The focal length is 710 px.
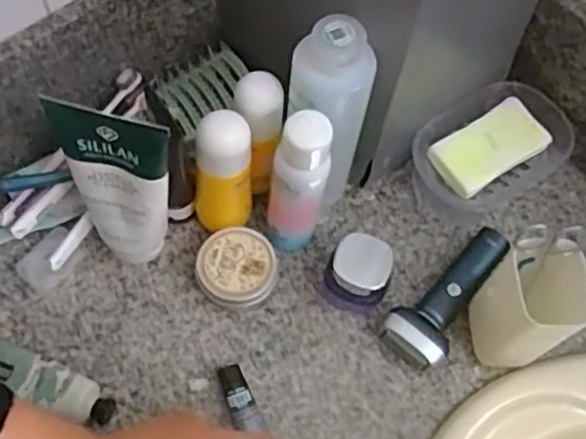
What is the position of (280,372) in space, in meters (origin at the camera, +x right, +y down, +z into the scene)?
(-0.011, 0.129, 0.598)

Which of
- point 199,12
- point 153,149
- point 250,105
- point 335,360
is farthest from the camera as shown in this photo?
point 199,12

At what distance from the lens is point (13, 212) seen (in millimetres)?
611

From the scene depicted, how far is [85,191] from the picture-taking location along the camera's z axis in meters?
0.543

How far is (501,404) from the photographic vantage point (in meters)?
0.589

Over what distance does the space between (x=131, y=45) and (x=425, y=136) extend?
283 mm

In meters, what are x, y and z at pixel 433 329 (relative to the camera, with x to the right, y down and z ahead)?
(0.118, 0.092, 0.602)

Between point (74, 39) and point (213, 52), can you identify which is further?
point (213, 52)

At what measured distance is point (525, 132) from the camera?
656 millimetres

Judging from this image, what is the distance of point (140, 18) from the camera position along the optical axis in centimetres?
61.9

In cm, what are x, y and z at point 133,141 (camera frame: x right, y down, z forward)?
(-10.9, -5.3, 48.3)

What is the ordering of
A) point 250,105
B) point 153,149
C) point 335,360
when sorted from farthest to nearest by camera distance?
1. point 335,360
2. point 250,105
3. point 153,149

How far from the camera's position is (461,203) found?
0.660 meters

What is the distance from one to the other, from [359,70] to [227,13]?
250 millimetres

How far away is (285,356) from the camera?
60.5 centimetres

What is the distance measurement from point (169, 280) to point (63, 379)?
0.123 metres

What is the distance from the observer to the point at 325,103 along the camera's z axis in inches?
20.54

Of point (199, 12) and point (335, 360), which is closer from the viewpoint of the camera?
point (335, 360)

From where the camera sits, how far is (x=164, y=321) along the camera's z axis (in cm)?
60.8

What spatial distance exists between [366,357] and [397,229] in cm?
12.6

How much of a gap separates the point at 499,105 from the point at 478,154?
0.210 feet

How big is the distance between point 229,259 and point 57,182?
166 mm

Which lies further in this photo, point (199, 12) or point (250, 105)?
point (199, 12)
